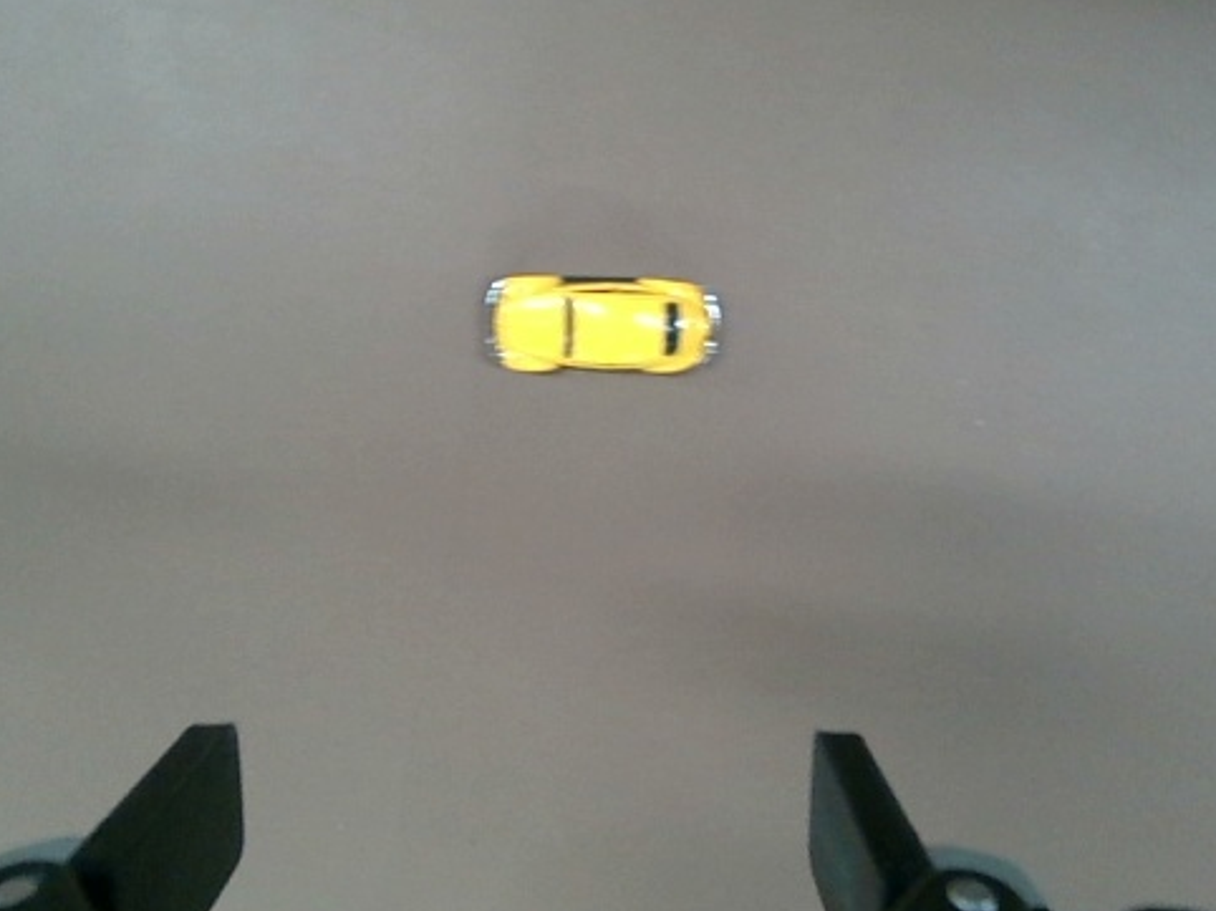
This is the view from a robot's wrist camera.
Estimate the yellow beetle car's real width, not how big it looks in the image. 4.4cm.
What would a ruler say the yellow beetle car is, lengthwise? 11.4cm.
